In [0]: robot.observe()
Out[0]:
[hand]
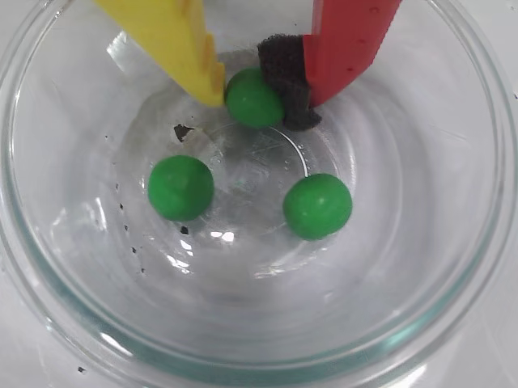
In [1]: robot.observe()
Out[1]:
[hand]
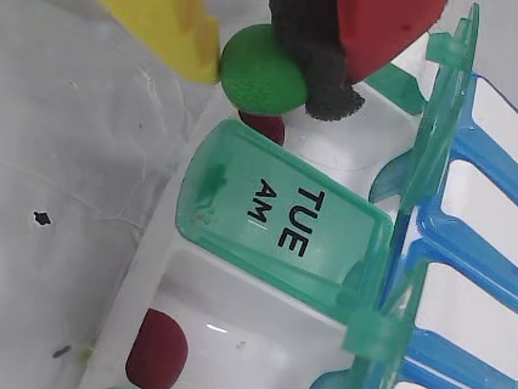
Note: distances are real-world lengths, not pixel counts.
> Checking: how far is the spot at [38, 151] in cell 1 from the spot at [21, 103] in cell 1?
Close to 20 millimeters.
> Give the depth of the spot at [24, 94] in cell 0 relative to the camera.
I'd estimate 115 millimeters.
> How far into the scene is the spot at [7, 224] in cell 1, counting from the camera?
115 millimeters or so.
